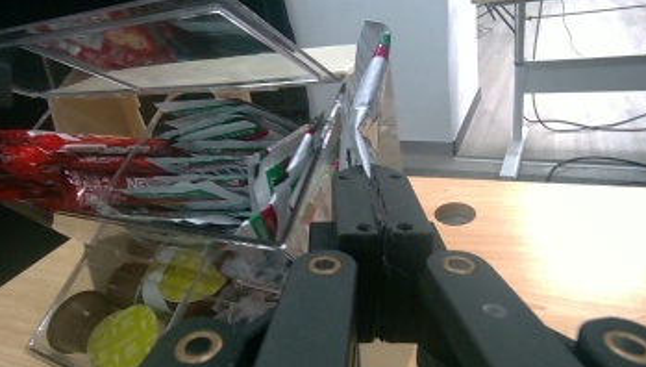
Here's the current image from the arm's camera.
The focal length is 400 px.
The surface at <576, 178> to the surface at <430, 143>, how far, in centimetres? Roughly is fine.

Roughly 65 cm

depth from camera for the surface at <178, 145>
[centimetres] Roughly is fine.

Roughly 27 cm

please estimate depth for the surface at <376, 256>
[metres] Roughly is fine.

Roughly 0.08 m

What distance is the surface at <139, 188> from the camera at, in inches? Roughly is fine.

Roughly 9 in

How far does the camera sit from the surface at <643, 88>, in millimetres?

Roughly 1535 mm

